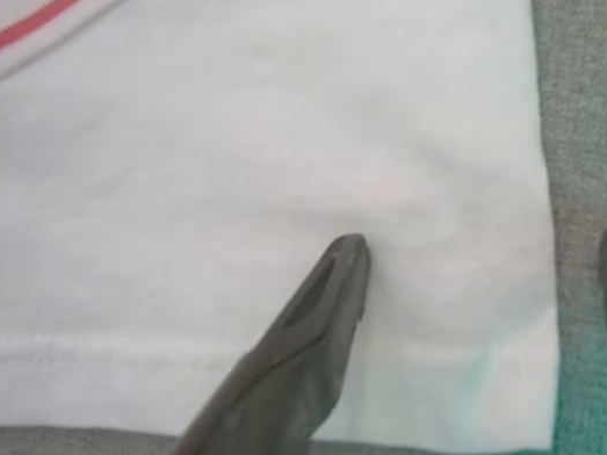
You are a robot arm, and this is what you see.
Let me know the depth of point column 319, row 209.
It's about 111 millimetres away.
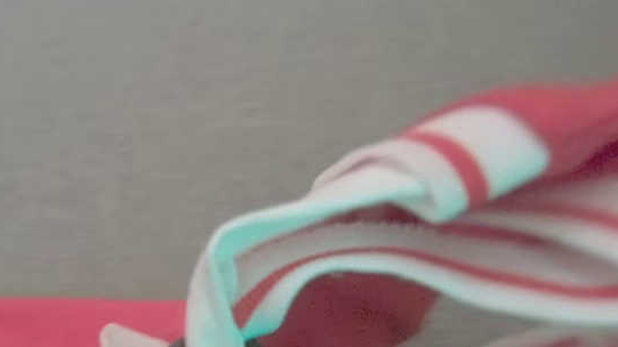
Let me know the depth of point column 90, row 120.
It's about 282 millimetres away.
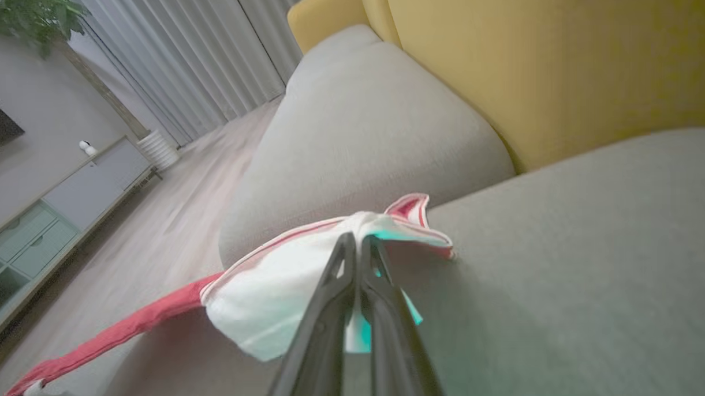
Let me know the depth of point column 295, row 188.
It's about 528 millimetres away.
